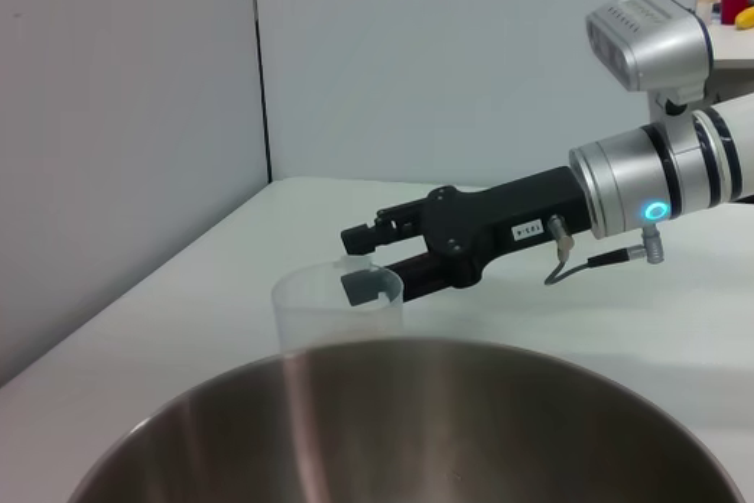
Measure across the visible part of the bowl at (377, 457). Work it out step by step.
Physical size ≈ 21.2 cm
Opposite edges: (106, 456), (711, 456)
Size in the image = 711 - 106 = 605 px
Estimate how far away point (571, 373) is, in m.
0.37
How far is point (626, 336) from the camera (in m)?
0.57
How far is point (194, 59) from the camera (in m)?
0.73
